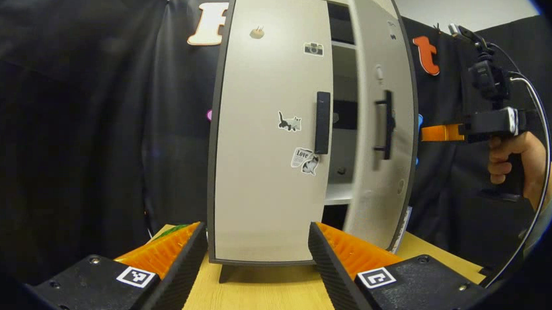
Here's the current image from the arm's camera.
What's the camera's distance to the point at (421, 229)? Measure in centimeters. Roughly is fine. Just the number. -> 84
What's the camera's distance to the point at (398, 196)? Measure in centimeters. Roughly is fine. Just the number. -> 48
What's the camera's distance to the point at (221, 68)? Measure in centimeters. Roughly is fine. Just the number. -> 39
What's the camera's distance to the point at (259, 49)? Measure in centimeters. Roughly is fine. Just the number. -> 40
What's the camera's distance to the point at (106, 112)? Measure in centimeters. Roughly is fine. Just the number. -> 49
